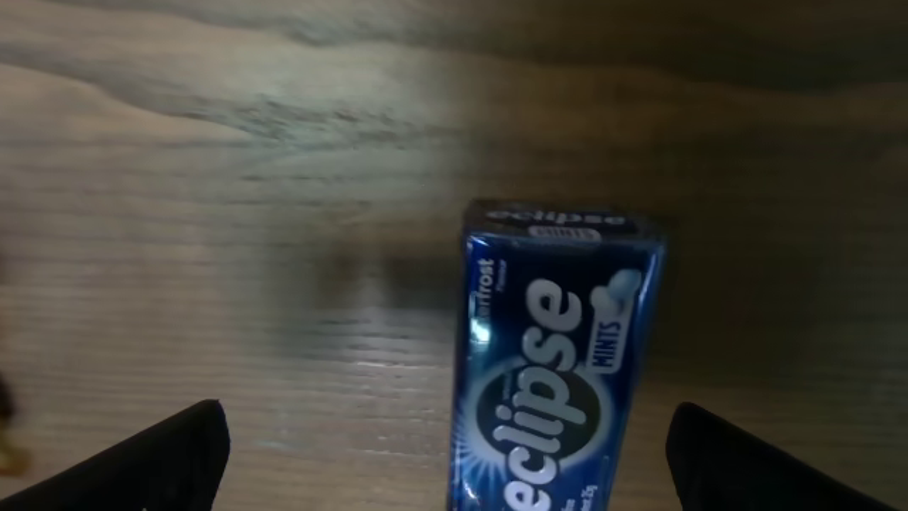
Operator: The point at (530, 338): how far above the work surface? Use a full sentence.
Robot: The point at (530, 338) is 0.026 m above the work surface.
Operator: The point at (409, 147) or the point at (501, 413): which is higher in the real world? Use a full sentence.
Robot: Of the point at (409, 147) and the point at (501, 413), the point at (501, 413) is higher.
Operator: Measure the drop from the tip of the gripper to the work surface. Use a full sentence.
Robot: The tool tip's height over the work surface is 0.024 m.
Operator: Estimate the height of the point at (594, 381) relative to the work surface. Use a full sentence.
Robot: Relative to the work surface, the height of the point at (594, 381) is 0.026 m.
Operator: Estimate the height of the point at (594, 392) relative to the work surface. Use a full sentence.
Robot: Relative to the work surface, the height of the point at (594, 392) is 0.026 m.
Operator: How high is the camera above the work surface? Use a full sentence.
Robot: The camera is 0.106 m above the work surface.
